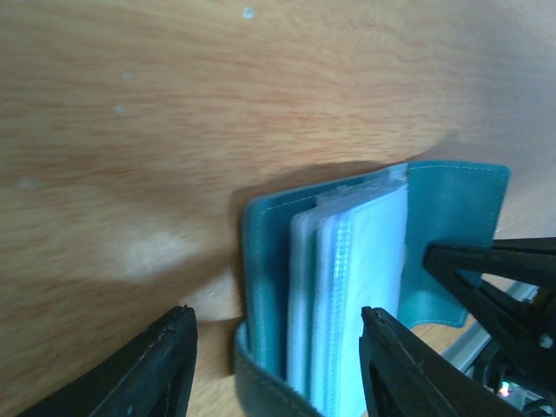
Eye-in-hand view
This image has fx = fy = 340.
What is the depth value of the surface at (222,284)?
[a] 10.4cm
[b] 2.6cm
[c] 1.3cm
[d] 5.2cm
a
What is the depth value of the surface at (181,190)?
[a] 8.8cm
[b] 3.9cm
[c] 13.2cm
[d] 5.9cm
a
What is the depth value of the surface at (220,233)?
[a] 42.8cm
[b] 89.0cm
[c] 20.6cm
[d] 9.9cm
d
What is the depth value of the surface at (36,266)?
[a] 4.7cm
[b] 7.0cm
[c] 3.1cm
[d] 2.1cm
b
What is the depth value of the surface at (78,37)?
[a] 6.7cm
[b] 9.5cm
a
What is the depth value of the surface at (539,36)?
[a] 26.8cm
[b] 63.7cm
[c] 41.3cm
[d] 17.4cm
a
